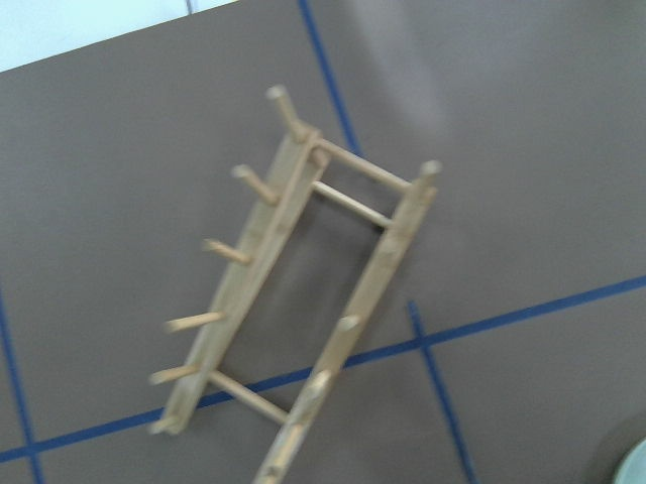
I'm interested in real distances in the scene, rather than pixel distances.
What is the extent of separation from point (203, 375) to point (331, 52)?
339 mm

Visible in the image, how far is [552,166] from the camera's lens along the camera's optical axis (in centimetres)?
49.1

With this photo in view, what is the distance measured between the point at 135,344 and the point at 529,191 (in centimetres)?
41.1

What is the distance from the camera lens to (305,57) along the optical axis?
1.668ft

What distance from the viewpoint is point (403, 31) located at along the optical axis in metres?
0.508

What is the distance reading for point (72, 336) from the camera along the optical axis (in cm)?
48.0

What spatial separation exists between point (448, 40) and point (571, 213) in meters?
0.218

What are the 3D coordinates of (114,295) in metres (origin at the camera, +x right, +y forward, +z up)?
(-0.248, 0.484, -0.054)

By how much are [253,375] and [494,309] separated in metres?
0.234

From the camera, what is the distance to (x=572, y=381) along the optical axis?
17.85 inches

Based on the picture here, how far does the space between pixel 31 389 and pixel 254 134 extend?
329 mm

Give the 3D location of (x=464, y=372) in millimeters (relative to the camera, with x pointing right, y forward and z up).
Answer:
(91, 458, -122)

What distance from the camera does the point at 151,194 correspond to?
1.623 feet

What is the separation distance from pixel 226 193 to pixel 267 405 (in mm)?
208

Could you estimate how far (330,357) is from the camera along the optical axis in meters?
0.427

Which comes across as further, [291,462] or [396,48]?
[396,48]

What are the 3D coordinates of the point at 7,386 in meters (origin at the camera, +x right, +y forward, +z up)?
(-0.346, 0.471, -0.140)

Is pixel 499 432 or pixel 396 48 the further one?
pixel 396 48

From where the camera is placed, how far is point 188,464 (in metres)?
0.451

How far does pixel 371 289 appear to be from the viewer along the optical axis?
0.444 metres
